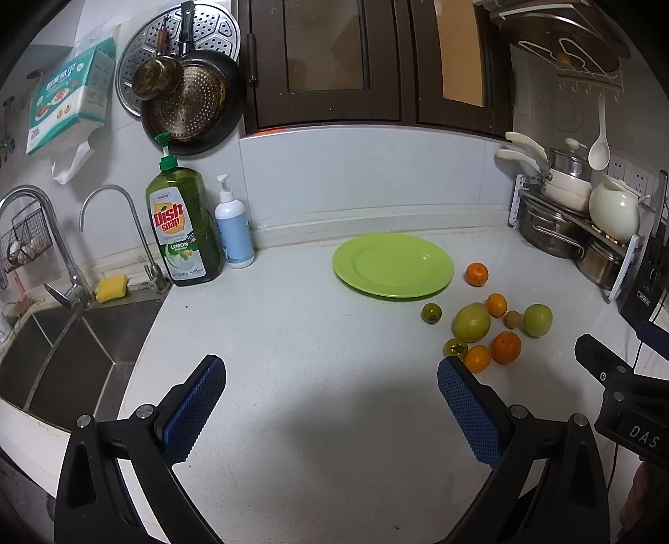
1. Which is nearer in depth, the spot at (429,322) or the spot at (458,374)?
The spot at (458,374) is closer to the camera.
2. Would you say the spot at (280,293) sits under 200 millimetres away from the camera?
No.
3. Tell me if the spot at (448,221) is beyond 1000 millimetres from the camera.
No.
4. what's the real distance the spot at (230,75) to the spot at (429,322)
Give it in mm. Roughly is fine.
It comes to 534 millimetres.
